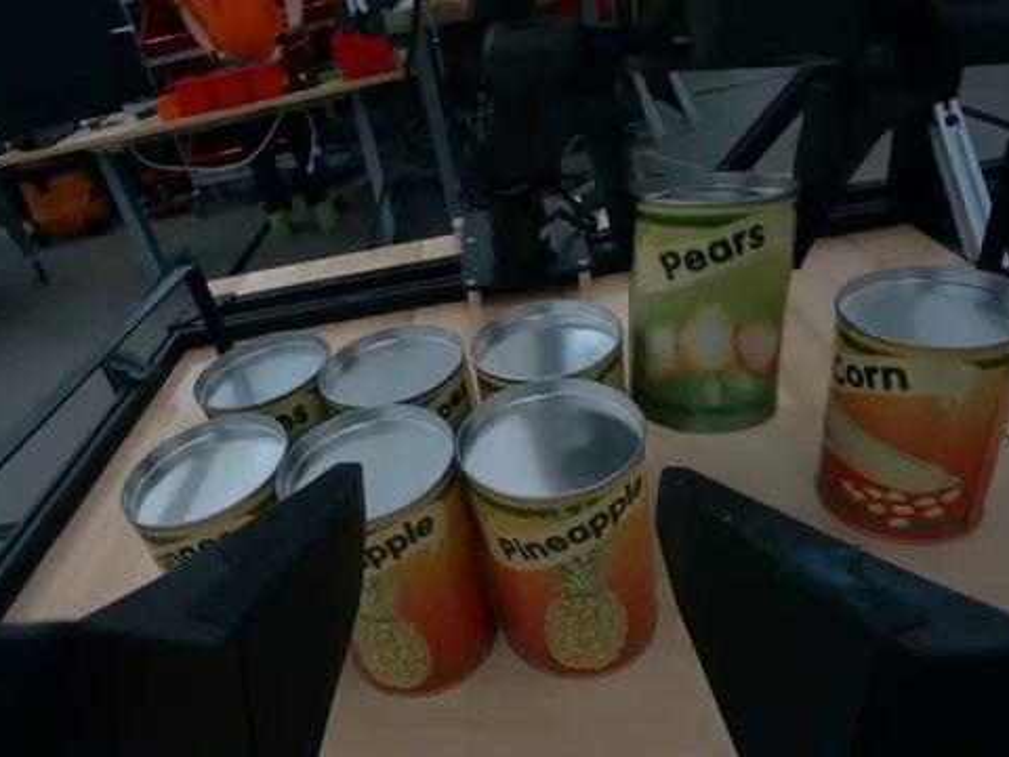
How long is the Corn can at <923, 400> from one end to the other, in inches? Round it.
5 inches.
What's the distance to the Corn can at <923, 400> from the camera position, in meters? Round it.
It's about 0.25 meters away.
